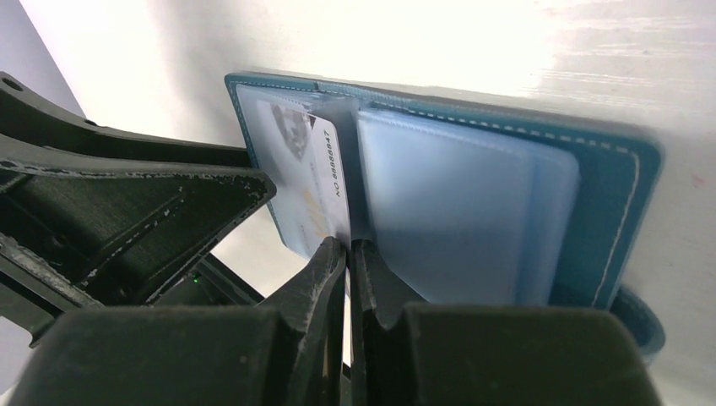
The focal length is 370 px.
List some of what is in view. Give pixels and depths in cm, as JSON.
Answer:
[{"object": "credit card", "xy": [308, 182], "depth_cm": 14.5}, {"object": "open card holder", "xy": [608, 194], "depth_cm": 7.7}]

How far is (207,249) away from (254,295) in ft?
0.725

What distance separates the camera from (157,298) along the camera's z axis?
15.4cm

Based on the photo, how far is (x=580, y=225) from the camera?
84mm

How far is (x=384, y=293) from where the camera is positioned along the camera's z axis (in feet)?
0.289

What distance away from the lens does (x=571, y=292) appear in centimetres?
9.3

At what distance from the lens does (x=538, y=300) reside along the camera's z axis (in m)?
0.099

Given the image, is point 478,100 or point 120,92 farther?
point 120,92

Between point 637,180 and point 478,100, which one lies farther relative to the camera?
point 478,100

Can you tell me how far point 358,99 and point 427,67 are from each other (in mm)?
27

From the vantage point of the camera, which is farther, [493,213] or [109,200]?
[109,200]

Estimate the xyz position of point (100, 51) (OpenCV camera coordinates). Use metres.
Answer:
(-0.203, -0.120, 0.288)

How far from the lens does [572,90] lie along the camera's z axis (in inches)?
3.08

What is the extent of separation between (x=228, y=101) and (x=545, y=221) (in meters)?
0.158

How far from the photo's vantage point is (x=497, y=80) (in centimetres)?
8.8

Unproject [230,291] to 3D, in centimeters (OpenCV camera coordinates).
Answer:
(-13.2, 9.5, 38.5)

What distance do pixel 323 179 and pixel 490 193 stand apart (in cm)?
6.3

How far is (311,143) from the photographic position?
13.0 centimetres
